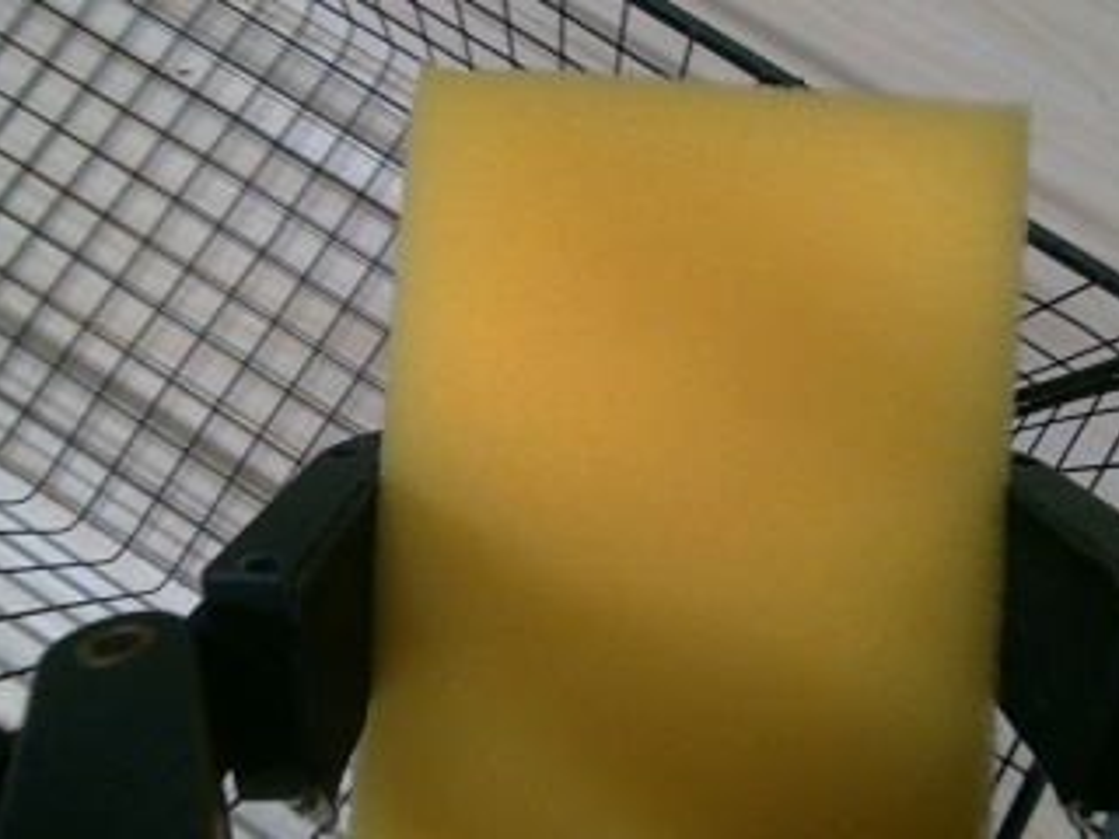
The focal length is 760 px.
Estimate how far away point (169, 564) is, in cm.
18.3
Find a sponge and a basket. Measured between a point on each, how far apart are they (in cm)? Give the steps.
Sponge: at (690, 470), depth ≈ 7.9 cm
Basket: at (117, 260), depth ≈ 19.2 cm
Gap across the image ≈ 13.9 cm
Depth gap = 19.2 − 7.9 = 11.3 cm
Straight-line distance = √(gap across the image² + depth gap²) = √(13.9² + 11.3²) = 17.9 cm
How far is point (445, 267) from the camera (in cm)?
8.0
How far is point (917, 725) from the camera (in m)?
0.080
